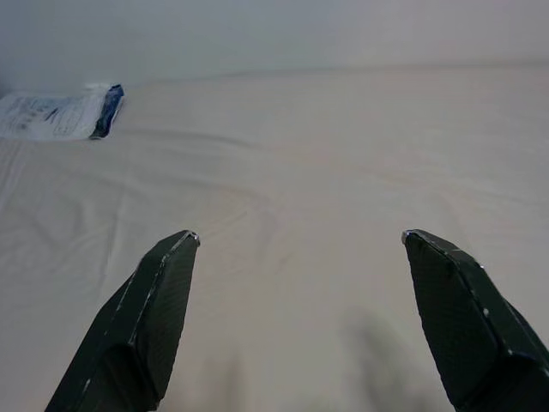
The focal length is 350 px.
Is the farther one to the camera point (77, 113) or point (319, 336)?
point (77, 113)

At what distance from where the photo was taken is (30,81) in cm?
83.6

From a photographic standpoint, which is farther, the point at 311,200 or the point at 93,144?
the point at 93,144

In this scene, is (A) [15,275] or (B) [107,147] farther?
(B) [107,147]

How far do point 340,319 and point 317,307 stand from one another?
0.03m

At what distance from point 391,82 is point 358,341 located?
0.64m

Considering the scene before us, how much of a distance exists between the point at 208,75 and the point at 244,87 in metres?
0.11

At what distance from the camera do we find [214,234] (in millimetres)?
512

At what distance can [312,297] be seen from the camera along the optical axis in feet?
1.38

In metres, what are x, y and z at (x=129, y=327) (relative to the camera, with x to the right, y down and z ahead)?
(-0.029, 0.024, 0.068)

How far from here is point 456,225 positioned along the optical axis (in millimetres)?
488

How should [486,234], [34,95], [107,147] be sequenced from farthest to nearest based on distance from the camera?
[34,95] > [107,147] > [486,234]

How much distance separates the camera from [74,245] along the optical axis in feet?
1.77

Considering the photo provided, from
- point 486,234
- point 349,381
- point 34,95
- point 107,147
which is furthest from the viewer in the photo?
point 34,95

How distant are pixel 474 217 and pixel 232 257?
1.144 feet

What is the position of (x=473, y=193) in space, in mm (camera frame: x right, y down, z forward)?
(299, -17, 534)

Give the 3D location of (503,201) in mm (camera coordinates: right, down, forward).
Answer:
(337, -5, 522)

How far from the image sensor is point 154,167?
25.49 inches

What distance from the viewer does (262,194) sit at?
0.56 metres

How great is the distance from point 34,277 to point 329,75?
2.340 ft

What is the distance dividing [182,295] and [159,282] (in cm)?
1.6

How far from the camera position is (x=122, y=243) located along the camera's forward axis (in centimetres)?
52.9

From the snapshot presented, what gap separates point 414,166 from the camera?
1.914ft
